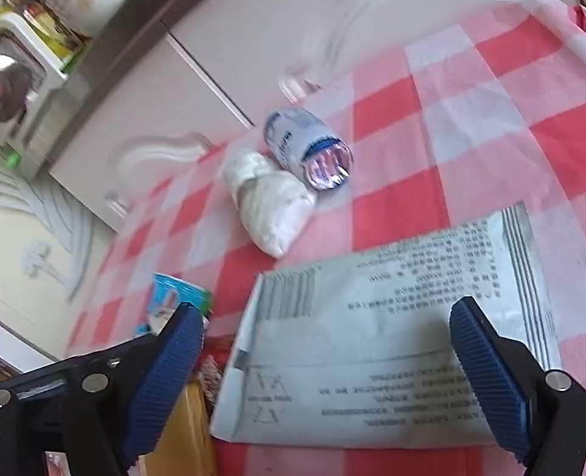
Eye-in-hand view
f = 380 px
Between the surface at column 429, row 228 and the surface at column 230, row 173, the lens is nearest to the surface at column 429, row 228.
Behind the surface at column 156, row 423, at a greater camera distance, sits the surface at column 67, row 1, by 23cm.
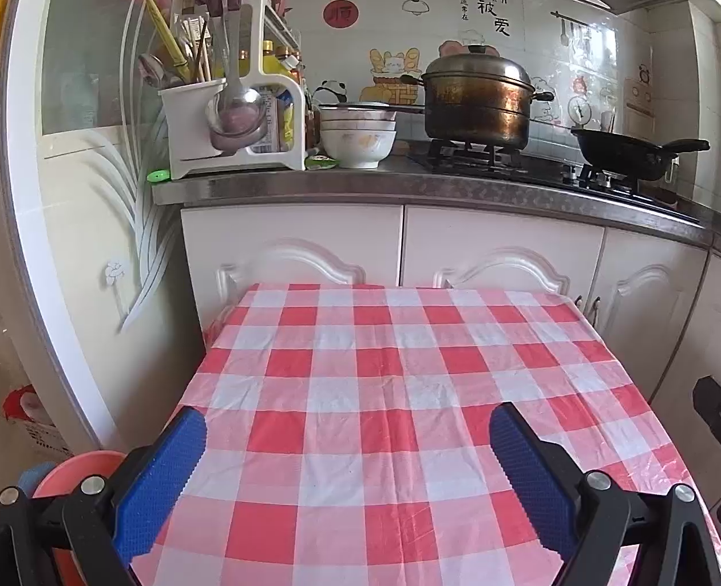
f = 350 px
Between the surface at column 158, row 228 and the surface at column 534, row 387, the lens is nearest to the surface at column 534, row 387.
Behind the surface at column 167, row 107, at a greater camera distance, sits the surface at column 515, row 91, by 18cm.
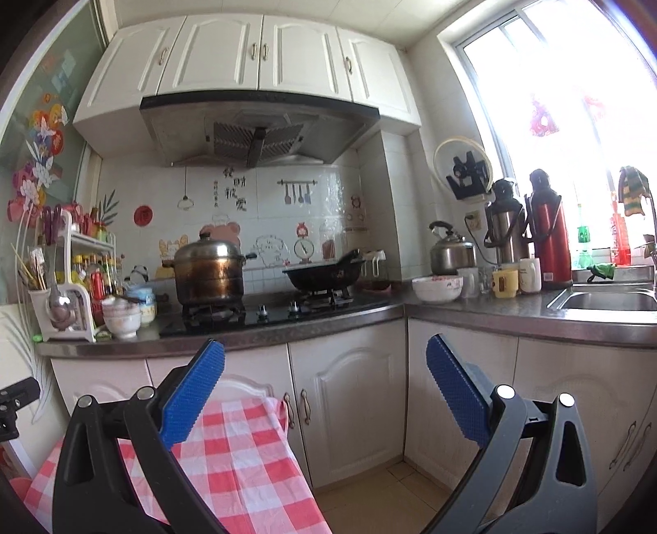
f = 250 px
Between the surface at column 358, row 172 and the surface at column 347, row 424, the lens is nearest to the surface at column 347, row 424.
